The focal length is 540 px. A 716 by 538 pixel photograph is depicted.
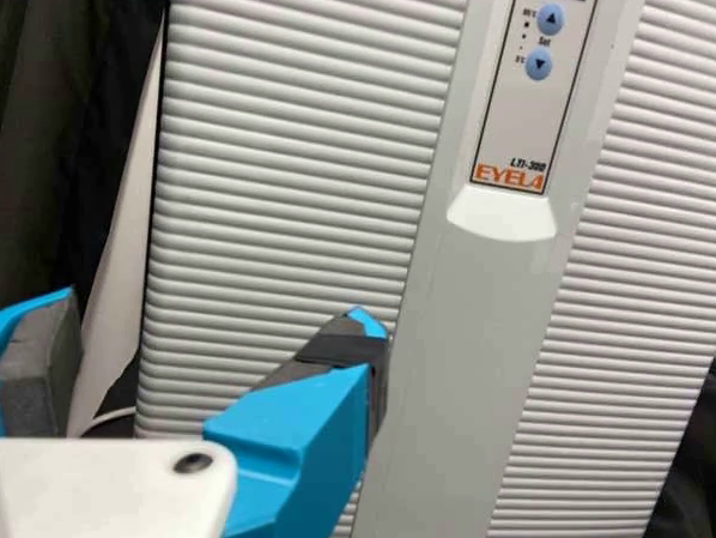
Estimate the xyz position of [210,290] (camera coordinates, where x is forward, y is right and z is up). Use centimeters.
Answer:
(25.2, -6.9, -1.0)

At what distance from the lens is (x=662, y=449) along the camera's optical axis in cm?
33.1

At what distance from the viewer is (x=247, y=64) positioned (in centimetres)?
22.6

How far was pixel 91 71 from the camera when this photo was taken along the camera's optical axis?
821 millimetres

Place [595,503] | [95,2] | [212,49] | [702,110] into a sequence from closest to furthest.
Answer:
1. [212,49]
2. [702,110]
3. [595,503]
4. [95,2]

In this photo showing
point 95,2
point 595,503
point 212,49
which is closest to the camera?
point 212,49

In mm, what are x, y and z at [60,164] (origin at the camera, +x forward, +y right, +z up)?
(834, -460, 161)

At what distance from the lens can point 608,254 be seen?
282 millimetres

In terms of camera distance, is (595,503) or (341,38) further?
(595,503)

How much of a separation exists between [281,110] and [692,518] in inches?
16.17

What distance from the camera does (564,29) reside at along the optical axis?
0.246m

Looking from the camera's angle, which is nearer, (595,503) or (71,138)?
(595,503)

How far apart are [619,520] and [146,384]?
0.296 meters

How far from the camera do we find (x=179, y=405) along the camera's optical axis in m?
0.267

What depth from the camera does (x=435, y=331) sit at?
27.5cm

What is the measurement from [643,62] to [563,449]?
21.1 cm

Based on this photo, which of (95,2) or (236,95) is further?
(95,2)

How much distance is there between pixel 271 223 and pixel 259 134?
0.130ft

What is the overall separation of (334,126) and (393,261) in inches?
2.74

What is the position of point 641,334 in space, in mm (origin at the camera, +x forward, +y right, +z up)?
(301, 157, -37)

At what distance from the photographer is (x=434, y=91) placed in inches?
9.50

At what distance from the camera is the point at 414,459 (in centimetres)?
29.5

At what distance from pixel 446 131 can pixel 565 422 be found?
18.1 centimetres
